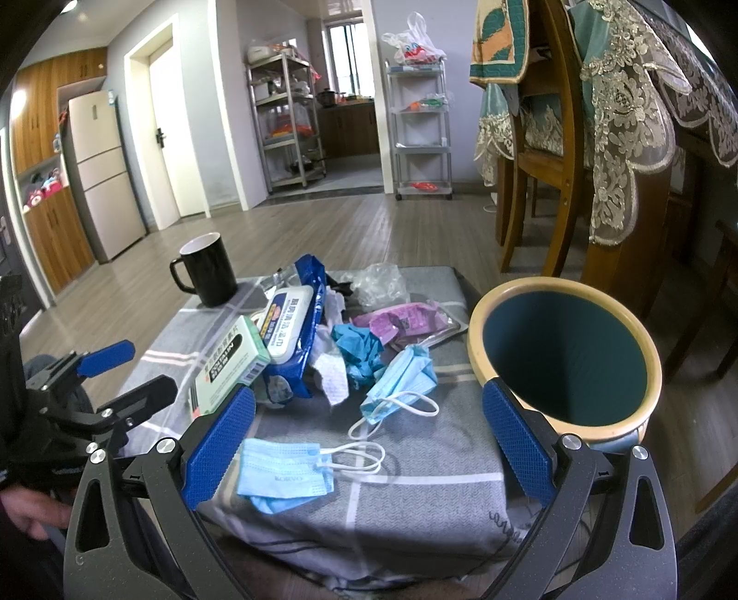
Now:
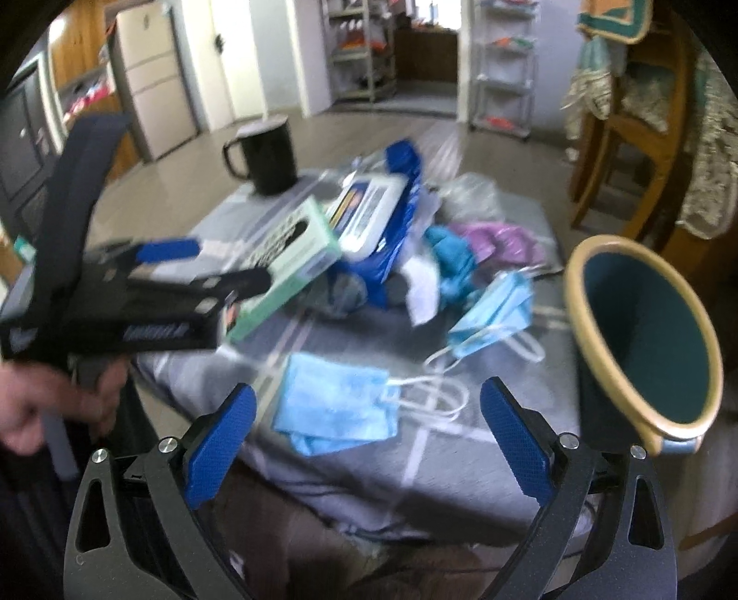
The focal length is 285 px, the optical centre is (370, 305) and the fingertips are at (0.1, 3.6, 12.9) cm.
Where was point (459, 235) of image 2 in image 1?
[361, 326]
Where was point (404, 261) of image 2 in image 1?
[315, 359]
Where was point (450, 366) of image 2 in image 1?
[372, 431]
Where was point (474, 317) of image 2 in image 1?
[377, 391]
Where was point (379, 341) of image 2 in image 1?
[313, 422]
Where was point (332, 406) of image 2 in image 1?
[280, 474]
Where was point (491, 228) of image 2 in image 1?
[393, 311]
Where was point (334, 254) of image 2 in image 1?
[263, 361]
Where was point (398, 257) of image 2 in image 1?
[310, 357]
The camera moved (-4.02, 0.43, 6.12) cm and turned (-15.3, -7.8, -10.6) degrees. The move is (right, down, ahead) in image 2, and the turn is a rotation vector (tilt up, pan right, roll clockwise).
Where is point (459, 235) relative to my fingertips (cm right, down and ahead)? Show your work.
Match in image 1: (361, 326)
Lens distortion: too large to triangulate
Depth ≈ 24.2 cm
Right of the camera ≈ 8.0 cm
Down from the camera ≈ -6.3 cm
From the fingertips = (right, down, depth) - fingertips = (8.0, -6.3, 24.2) - (0.1, 3.6, 12.9) = (7.9, -9.9, 11.3) cm
Would closing now pinch that exact spot? no
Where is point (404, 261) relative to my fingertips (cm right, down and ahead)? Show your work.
Match in image 1: (315, 359)
Lens distortion: small
Corrected for the turn = (315, 359) rotated by (15.3, 7.8, 10.6) degrees = (353, 275)
Disparity in x = 353 - 404 = -51 px
Pixels from centre = 353 - 370 = -17 px
Depth = (focal length · move right - pixels from centre · move ahead) / disparity = (285 · (-4.02) - (-17) · 6.12) / (-51) = (-1145.7 - (-104.04)) / (-51) = -1041.66 / (-51) = 20.4 cm
Right of the camera = (x - centre x) · depth / focal length = (404 - 370) · 20.4 / 285 = 2.4 cm
Down from the camera = (y - centre y) · depth / focal length = (261 - 305) · 20.4 / 285 = -3.1 cm
From the fingertips = (right, down, depth) - fingertips = (2.4, -3.1, 20.4) - (0.1, 3.6, 12.9) = (2.3, -6.7, 7.5) cm
Would closing now pinch that exact spot? no
